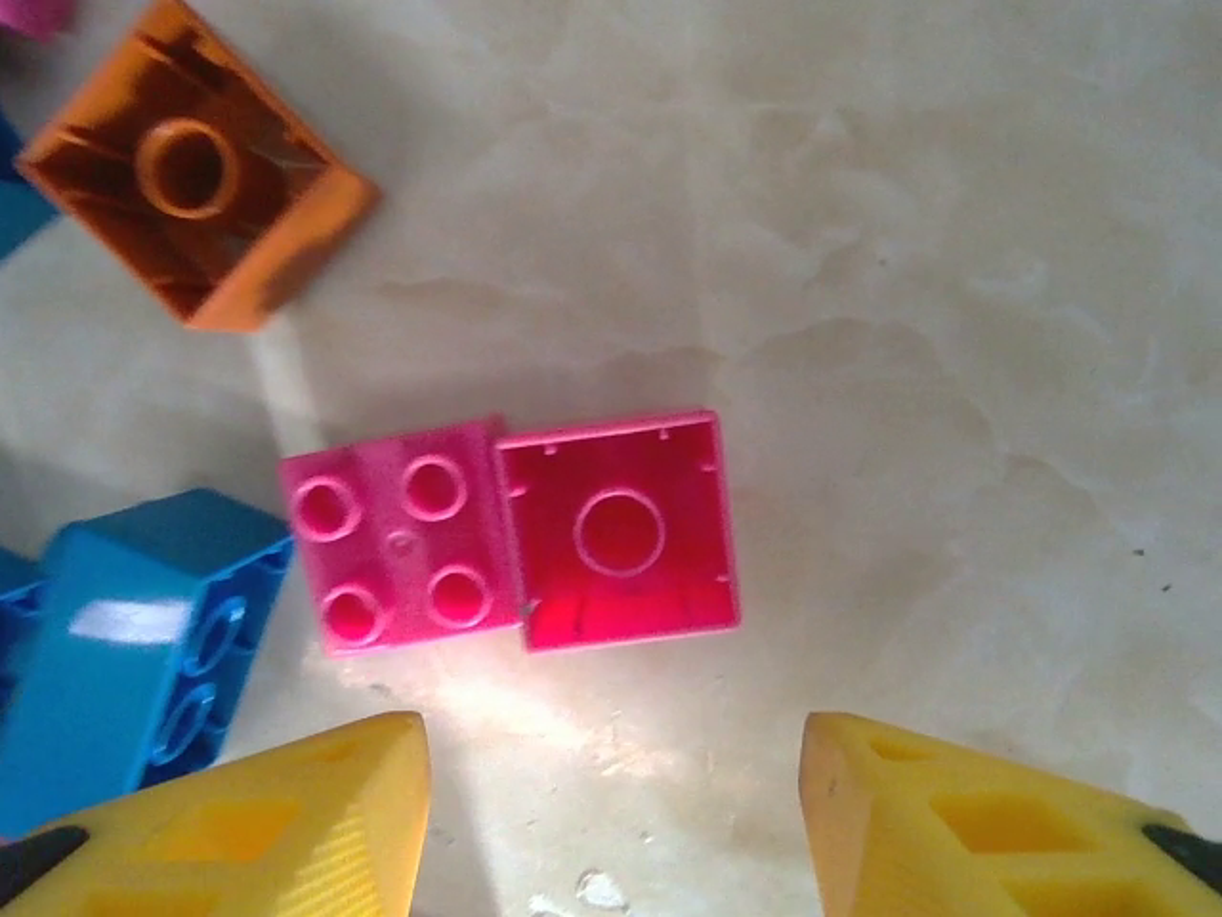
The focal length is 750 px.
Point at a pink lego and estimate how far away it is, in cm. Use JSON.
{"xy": [396, 516], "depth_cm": 11.0}
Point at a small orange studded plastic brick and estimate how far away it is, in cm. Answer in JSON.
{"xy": [176, 153], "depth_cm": 10.3}
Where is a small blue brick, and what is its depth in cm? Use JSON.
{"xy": [163, 587], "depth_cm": 10.0}
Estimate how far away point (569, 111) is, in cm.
12.1
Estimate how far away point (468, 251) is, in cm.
12.4
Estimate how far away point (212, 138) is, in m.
0.102
